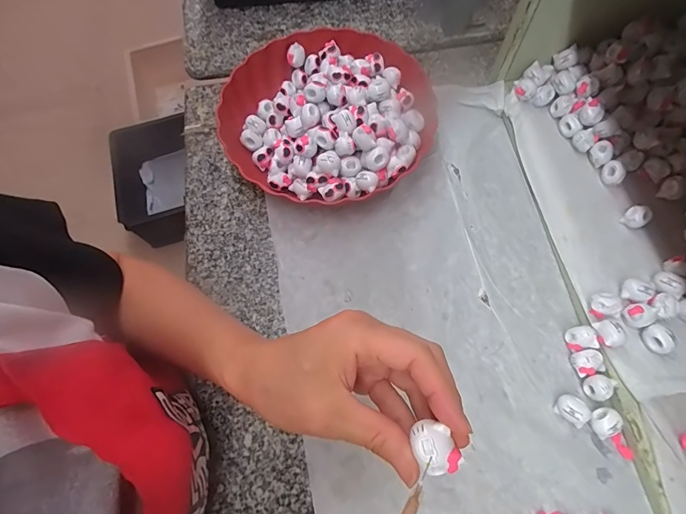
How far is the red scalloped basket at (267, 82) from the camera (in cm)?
43.9
